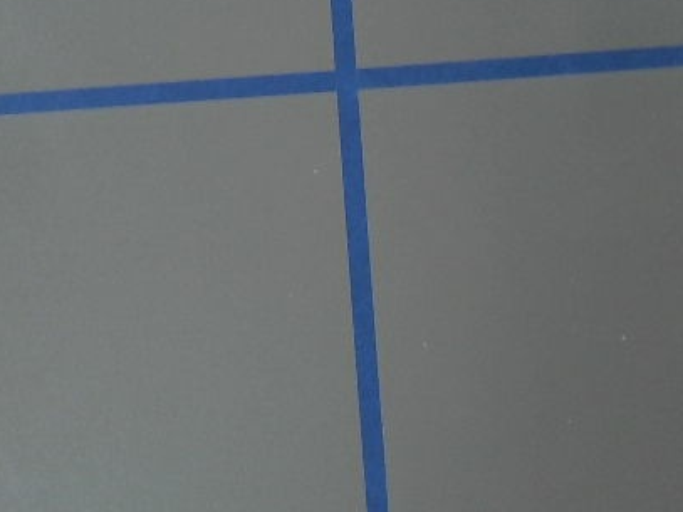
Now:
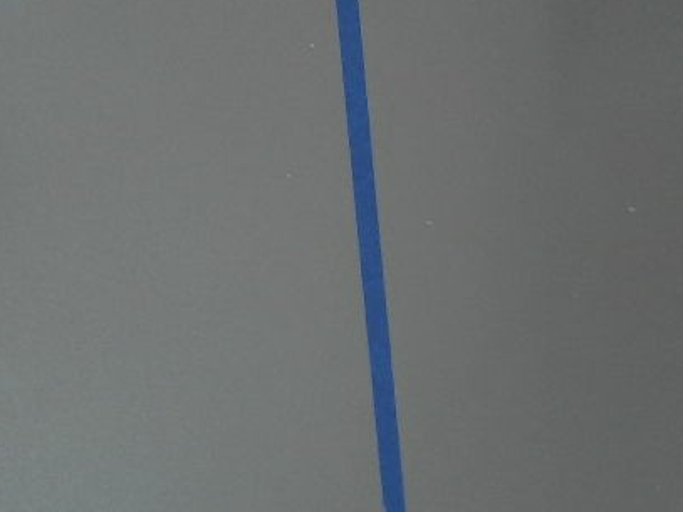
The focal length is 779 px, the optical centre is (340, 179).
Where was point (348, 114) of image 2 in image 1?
[348, 238]
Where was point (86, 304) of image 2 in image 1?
[91, 414]
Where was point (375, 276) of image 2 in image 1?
[370, 396]
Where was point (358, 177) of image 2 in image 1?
[356, 298]
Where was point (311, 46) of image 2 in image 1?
[315, 172]
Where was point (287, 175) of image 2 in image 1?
[289, 295]
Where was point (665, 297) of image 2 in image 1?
[656, 427]
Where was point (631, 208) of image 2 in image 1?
[623, 338]
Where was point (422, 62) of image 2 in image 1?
[420, 190]
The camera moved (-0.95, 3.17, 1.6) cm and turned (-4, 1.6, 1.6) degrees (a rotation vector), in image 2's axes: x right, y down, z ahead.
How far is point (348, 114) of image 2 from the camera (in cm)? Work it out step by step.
Same point in image 1: (348, 238)
Lens distortion: small
With the camera's turn undone = (348, 238) rotated by (4, -1.6, -1.6) degrees = (327, 184)
Disparity in y = 184 - 114 = 70 px
Pixels from centre = 184 - 179 = 5 px
Depth = (focal length * move down - pixels from centre * move ahead) / disparity = (779 * 3.17 - 5 * 1.6) / 70 = (2469.43 - 8) / 70 = 2461.43 / 70 = 35.2 cm
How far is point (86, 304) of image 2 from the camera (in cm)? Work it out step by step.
Same point in image 1: (91, 414)
Lens distortion: small
With the camera's turn undone = (91, 414) rotated by (4, -1.6, -1.6) degrees = (78, 365)
Disparity in y = 365 - 304 = 61 px
Pixels from centre = 365 - 179 = 186 px
Depth = (focal length * move down - pixels from centre * move ahead) / disparity = (779 * 3.17 - 186 * 1.6) / 61 = (2469.43 - 297.6) / 61 = 2171.83 / 61 = 35.6 cm
